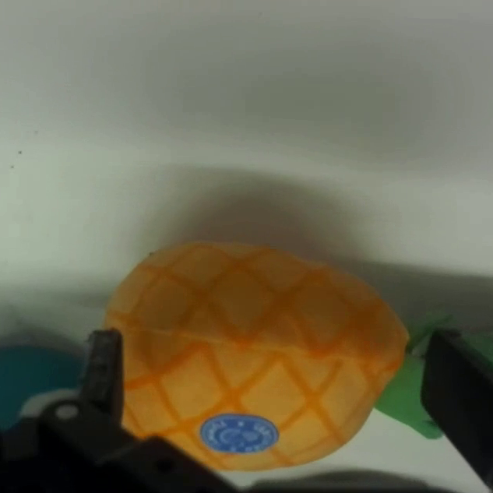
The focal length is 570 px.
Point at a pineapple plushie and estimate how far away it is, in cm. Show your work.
Position in the image: (267, 339)
Opposite edges: (111, 299), (371, 409)
Apparent size = √((371 − 111)² + (409 − 299)²) = 282 px
True size ≈ 8.9 cm
Distance from the camera = focal length × true size ÷ apparent size = 570 × 8.9 ÷ 282 = 18.0 cm
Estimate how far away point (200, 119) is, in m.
0.214
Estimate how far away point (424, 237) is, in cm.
22.1
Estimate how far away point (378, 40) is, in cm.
19.4
